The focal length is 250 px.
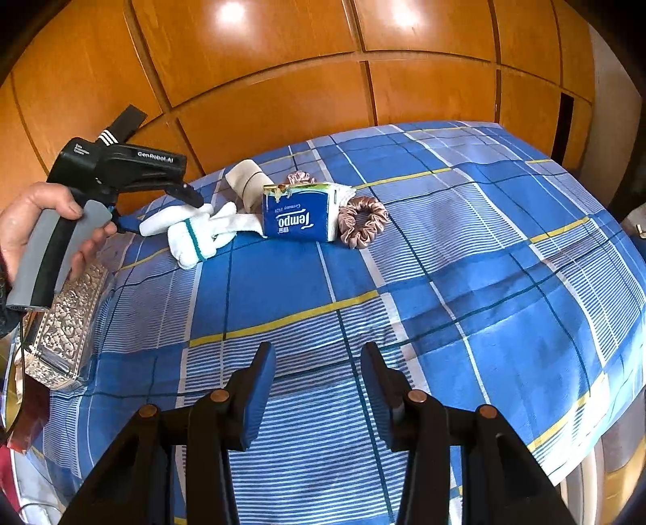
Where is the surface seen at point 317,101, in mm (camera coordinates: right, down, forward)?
(1, -349, 390)

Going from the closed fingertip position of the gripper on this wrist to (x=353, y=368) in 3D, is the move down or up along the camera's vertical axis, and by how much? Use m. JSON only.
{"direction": "down", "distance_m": 0.019}

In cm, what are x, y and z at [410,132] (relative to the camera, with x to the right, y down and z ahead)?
(17.3, -27.7, 37.7)

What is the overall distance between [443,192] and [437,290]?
0.481ft

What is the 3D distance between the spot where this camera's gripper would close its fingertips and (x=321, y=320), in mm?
53

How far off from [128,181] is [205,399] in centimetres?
20.5

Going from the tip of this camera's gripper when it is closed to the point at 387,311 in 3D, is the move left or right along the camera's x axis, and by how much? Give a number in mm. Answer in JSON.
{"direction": "right", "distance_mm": 50}

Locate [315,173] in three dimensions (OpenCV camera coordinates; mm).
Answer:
(-3, -153, 328)

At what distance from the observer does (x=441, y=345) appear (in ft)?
0.48

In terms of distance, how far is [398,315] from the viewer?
6.70 inches

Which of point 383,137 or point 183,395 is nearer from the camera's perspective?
point 183,395

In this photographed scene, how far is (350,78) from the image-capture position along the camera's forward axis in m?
0.36

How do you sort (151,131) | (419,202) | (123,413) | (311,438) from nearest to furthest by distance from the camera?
1. (311,438)
2. (123,413)
3. (419,202)
4. (151,131)

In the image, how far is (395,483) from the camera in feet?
0.33

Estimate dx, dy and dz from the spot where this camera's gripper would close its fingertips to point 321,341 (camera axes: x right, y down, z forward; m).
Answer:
(0.002, 0.005, 0.042)

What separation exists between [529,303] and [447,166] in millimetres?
226

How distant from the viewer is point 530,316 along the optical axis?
13.8 centimetres

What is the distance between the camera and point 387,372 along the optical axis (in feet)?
0.30

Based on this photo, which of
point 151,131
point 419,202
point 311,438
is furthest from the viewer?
point 151,131

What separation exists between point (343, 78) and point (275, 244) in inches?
14.97

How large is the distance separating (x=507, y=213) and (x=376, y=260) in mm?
174

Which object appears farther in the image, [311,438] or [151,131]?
[151,131]

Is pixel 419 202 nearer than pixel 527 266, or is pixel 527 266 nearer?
pixel 527 266

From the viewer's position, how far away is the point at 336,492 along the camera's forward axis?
10.4cm

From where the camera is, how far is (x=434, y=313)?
0.16m

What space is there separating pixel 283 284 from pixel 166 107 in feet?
1.44

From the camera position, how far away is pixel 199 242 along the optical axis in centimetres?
23.8
